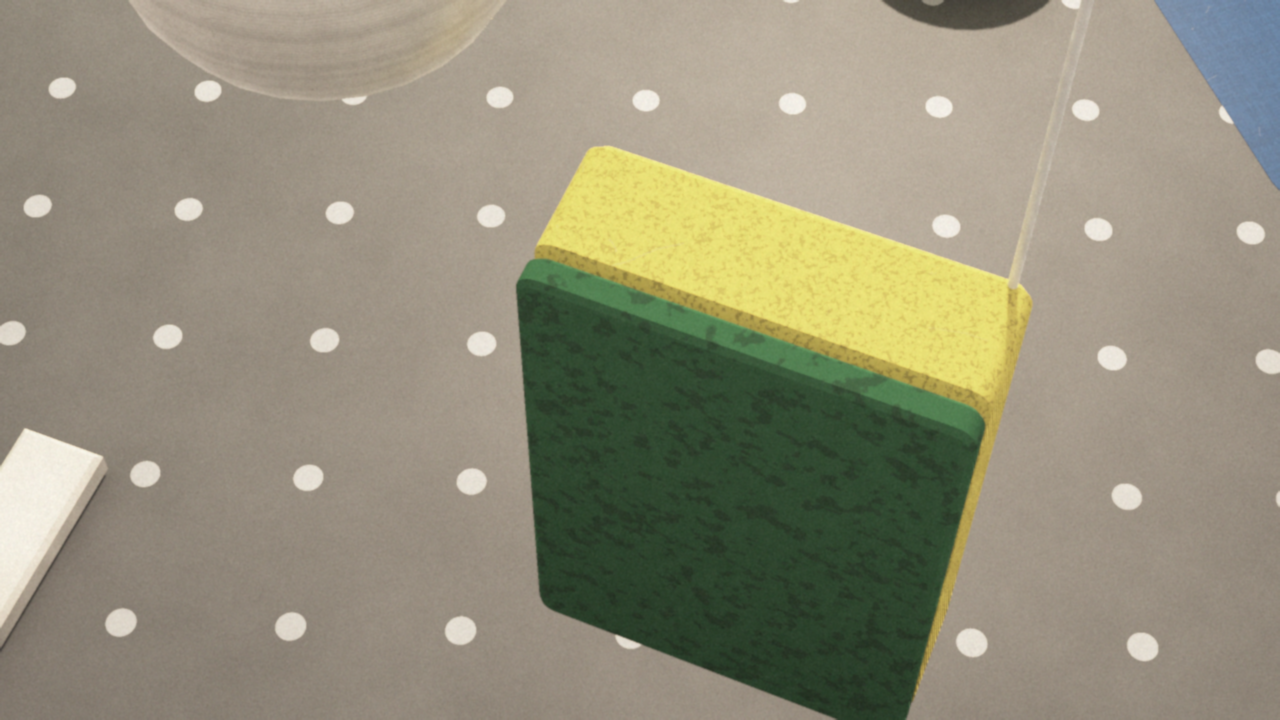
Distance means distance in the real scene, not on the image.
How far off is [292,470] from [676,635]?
0.355 meters

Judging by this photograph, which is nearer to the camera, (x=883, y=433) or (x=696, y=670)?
(x=883, y=433)

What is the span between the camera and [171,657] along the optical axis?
71.4 cm

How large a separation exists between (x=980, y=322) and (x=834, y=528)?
0.155ft

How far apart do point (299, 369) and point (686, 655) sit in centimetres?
37.5

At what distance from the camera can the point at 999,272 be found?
2.610 feet

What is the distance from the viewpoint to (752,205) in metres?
0.344

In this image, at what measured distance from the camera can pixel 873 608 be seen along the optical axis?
0.378 meters

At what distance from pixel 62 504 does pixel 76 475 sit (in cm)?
1.1

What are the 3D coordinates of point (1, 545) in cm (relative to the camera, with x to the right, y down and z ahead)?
(-20.8, 6.1, 72.2)

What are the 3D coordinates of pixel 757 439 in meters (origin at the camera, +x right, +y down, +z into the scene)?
(0.018, 0.012, 0.347)

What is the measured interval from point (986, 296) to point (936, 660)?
1.300 feet

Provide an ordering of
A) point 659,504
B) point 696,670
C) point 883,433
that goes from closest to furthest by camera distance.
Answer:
point 883,433 → point 659,504 → point 696,670

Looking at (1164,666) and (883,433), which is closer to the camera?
(883,433)

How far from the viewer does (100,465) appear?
74.2cm

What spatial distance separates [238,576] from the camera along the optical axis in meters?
0.730

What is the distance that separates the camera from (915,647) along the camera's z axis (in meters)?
0.383

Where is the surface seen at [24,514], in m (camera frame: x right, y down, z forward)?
(-0.203, 0.051, 0.728)

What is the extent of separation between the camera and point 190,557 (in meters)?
0.733

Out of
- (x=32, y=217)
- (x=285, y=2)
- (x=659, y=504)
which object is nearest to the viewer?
(x=285, y=2)

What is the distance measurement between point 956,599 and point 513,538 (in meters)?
0.148

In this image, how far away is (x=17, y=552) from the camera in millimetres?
720
